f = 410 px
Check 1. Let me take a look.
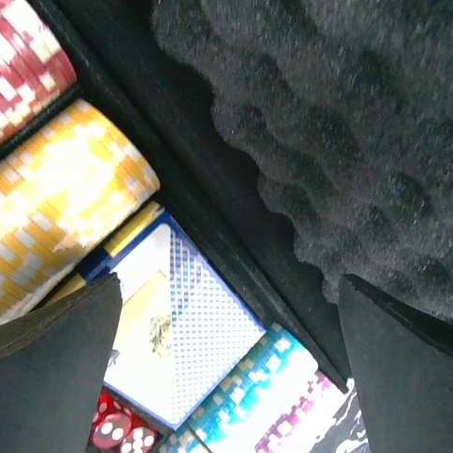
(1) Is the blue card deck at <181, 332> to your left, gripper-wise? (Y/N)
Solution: Y
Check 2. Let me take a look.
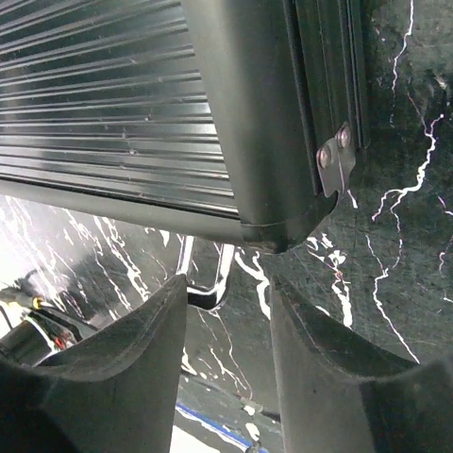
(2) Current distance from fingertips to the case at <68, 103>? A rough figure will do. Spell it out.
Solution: eight centimetres
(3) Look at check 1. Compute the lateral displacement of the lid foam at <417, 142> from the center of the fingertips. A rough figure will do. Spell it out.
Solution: right by five centimetres
